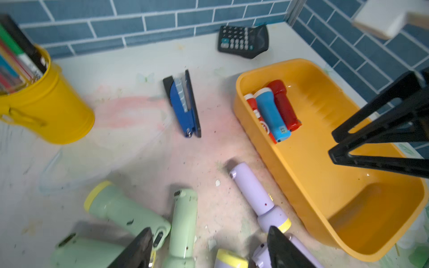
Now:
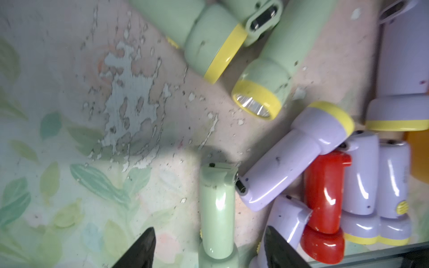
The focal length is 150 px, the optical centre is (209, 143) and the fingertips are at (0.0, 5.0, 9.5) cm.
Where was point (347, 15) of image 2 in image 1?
[213, 186]
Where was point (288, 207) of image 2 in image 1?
out of view
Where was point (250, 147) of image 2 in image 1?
out of view
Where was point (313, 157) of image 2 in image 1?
out of view
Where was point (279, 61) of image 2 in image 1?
[176, 255]
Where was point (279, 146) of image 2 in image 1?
out of view
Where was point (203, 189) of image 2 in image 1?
out of view
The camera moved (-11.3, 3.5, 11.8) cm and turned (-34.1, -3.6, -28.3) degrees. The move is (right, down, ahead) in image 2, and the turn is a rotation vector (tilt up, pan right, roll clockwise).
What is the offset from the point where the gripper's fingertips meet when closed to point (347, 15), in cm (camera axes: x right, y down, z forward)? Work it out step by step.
Same point in image 1: (213, 186)
Lens distortion: small
With the camera's turn undone = (213, 186) rotated by (34.1, 3.6, 28.3) degrees = (224, 97)
Disparity in x = 224 - 347 = -123 px
Pixels from centre = 224 - 209 = 15 px
Depth = (focal length * move right - pixels from centre * move ahead) / disparity = (150 * (-11.3) - 15 * 11.8) / (-123) = (-1695 - 177) / (-123) = -1872 / (-123) = 15.2 cm
Right of the camera: about 13.9 cm
Down from the camera: about -12.1 cm
Offset = (right, down, depth) - fingertips = (13.9, -12.1, 15.2) - (0.0, 5.0, 9.5) = (13.9, -17.1, 5.7) cm
Between the fingers? no
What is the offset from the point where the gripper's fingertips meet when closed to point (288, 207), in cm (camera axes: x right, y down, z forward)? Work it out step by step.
Same point in image 1: out of view, so can't triangulate
Depth: about 16.5 cm
Right of the camera: about 8.6 cm
Down from the camera: about 6.6 cm
Offset = (right, down, depth) - fingertips = (8.6, 6.6, 16.5) - (0.0, 5.0, 9.5) = (8.6, 1.6, 7.0) cm
Between the fingers? no
